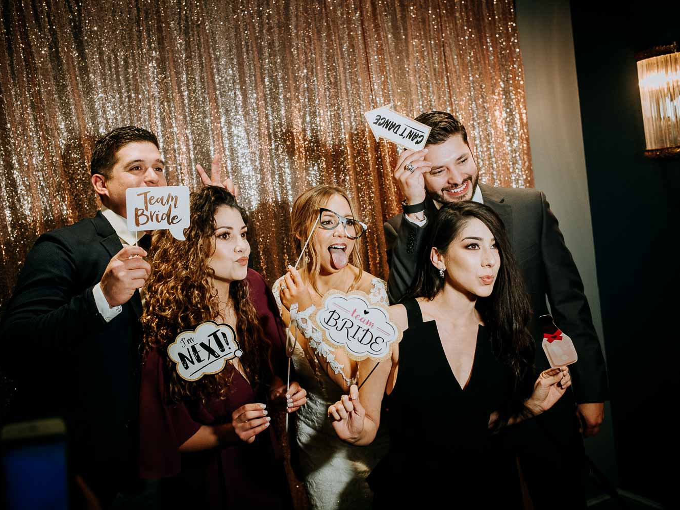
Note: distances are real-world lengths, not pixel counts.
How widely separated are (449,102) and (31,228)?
180cm

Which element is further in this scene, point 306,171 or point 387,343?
point 306,171

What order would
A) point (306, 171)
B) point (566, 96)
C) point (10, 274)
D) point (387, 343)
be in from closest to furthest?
point (387, 343), point (10, 274), point (306, 171), point (566, 96)

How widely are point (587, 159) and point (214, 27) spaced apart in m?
1.92

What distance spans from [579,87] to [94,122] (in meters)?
2.31

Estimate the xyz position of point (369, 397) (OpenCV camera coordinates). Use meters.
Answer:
(0.09, 0.41, 1.65)

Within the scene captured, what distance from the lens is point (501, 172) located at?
274cm

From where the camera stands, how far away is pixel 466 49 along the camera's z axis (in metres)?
2.70

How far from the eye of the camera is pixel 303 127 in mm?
2346

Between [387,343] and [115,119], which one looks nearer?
[387,343]

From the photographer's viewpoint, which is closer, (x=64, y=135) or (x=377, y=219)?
(x=64, y=135)

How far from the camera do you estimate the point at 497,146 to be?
2.73m

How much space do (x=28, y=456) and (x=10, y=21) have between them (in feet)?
4.80

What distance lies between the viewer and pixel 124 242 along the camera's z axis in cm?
175

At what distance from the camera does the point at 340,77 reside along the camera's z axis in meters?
2.41

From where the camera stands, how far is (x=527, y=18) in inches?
114

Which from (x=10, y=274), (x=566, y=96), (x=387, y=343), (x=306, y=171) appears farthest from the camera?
(x=566, y=96)

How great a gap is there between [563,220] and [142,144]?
209 cm

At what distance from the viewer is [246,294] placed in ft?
5.94

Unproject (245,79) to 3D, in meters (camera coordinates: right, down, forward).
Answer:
(-0.38, -0.70, 2.27)

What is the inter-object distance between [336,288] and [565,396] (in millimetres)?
876

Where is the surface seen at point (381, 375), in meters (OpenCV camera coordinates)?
(0.12, 0.35, 1.65)

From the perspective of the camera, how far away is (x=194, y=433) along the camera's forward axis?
1.70 meters
